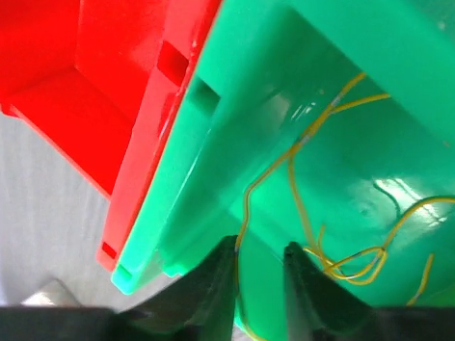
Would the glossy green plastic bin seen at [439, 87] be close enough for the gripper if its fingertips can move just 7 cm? no
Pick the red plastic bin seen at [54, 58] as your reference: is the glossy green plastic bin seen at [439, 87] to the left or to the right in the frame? right
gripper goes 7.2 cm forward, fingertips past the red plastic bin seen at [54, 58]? no
